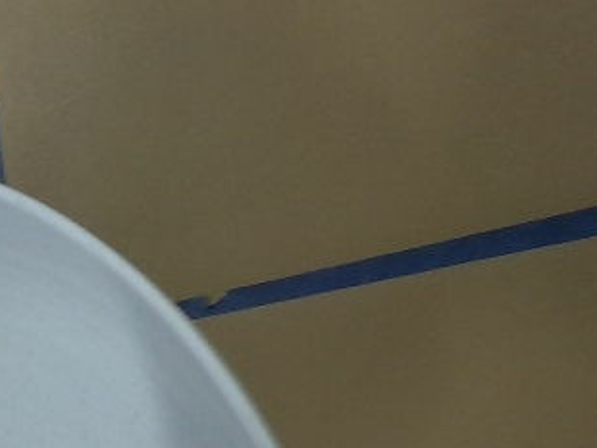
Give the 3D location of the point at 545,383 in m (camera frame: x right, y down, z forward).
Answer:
(0.088, 0.057, 0.313)

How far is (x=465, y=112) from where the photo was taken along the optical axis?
336 mm

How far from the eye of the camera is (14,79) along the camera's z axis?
1.565 ft

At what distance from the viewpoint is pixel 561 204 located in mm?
315

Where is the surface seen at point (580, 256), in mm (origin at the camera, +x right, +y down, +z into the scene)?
(97, 11, 309)

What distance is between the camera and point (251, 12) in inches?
15.50

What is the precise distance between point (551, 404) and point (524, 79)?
0.116 meters

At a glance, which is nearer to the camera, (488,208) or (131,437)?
(131,437)

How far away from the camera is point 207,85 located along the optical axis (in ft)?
1.330

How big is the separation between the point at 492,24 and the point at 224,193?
13.5 cm

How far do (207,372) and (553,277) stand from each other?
0.181 meters

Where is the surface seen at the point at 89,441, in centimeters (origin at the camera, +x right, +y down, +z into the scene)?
(-4.1, 4.3, 17.3)

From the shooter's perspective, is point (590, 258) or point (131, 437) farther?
point (590, 258)

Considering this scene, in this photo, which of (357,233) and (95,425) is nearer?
(95,425)

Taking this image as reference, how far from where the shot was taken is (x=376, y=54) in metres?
0.358

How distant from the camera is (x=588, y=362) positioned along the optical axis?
305 millimetres

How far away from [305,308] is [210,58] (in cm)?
12.2

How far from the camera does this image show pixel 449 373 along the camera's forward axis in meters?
0.333

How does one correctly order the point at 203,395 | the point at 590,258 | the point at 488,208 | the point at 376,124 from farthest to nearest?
1. the point at 376,124
2. the point at 488,208
3. the point at 590,258
4. the point at 203,395

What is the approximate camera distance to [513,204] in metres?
0.324

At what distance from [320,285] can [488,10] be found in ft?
0.405

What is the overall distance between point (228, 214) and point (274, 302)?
46 mm

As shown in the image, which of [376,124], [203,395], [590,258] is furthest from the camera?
[376,124]
